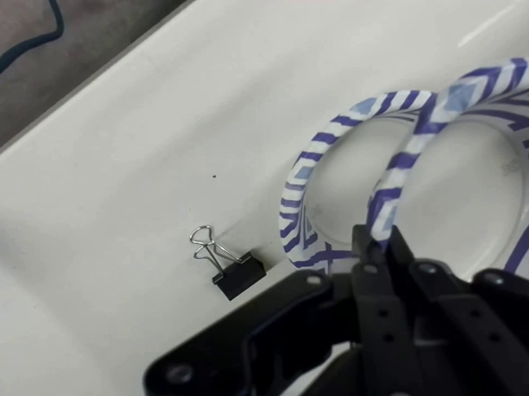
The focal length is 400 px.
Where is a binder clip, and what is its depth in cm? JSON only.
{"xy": [235, 278], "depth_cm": 28.4}
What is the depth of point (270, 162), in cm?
26.3
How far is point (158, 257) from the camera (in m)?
0.271
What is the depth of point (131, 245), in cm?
26.2
